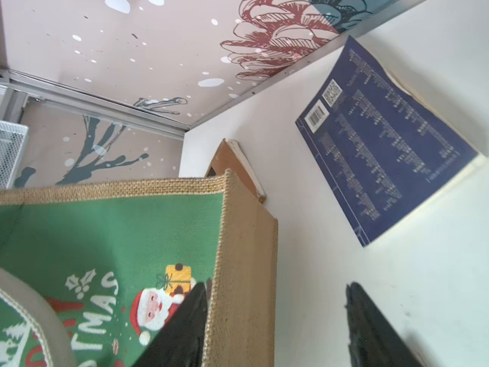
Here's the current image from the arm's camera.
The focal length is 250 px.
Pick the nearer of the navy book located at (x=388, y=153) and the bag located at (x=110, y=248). the bag
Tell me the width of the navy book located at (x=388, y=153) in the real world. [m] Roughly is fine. 0.12 m
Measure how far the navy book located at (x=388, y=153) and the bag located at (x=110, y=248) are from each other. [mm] 264 mm
